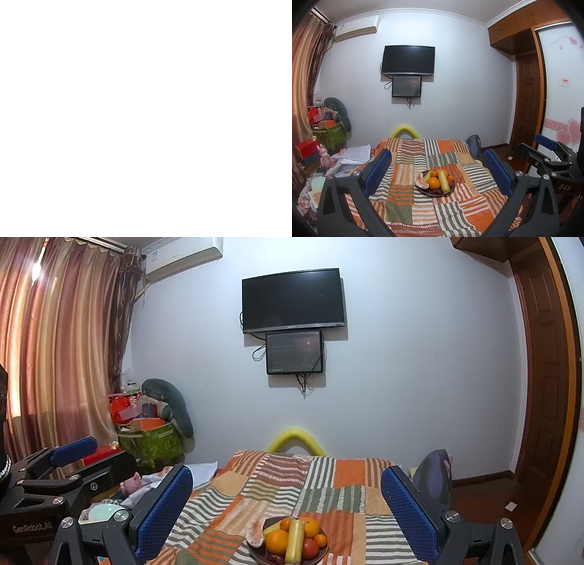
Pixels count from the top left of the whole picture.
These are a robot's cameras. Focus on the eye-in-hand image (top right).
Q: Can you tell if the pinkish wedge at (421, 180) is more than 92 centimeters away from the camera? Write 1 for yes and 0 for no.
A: 0
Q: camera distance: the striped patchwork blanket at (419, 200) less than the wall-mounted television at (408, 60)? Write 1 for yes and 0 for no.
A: 1
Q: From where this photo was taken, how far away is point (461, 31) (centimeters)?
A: 148.0 centimeters
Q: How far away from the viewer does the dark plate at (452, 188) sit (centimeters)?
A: 44.2 centimeters
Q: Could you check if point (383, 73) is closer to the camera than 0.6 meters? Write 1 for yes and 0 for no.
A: 0
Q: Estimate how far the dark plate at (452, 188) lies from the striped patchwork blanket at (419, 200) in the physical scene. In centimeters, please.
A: 16.5 centimeters
